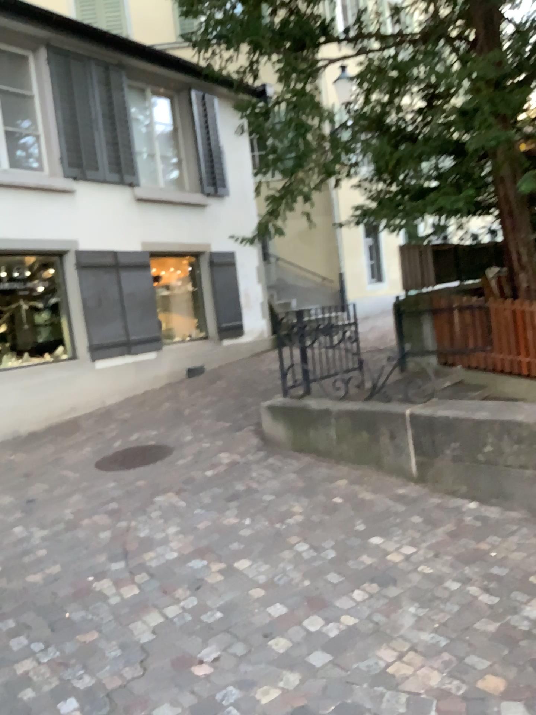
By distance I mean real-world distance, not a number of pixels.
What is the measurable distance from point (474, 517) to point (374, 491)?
729 mm

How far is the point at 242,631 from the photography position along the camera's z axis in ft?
8.77

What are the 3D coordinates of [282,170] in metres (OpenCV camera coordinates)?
(0.11, -1.26, 4.23)

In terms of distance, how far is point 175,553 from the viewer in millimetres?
3496

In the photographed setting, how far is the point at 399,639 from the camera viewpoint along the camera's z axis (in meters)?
2.52

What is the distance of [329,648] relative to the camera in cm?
251

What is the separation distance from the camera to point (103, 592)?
10.3ft

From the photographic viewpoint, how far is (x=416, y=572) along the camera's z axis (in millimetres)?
3055

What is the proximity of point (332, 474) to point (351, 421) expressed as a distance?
0.49m

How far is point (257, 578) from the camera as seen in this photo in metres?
3.14

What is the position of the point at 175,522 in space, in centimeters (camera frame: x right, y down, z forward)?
(-60, 113, 394)

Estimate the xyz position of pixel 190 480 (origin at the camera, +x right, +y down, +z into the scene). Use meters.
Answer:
(-0.60, 1.03, 4.73)

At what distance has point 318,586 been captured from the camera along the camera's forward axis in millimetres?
3000

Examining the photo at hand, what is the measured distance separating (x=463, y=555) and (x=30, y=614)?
2231mm

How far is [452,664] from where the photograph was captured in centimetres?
235

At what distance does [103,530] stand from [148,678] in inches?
63.9
